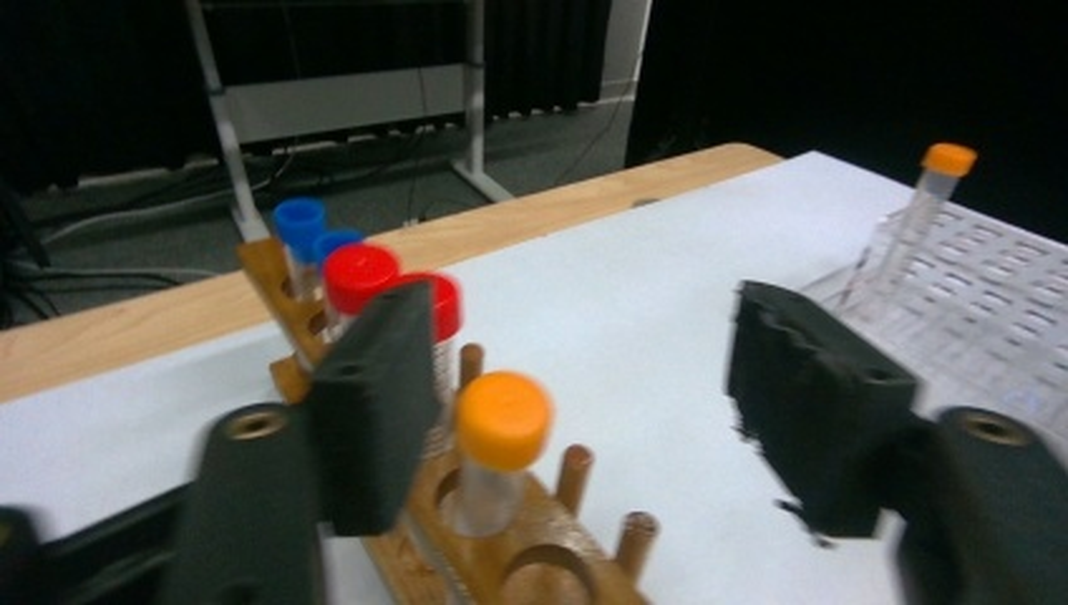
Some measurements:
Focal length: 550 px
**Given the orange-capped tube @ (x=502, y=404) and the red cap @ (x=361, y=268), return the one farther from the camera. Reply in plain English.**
It's the red cap.

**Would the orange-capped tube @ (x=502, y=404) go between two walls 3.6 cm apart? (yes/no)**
yes

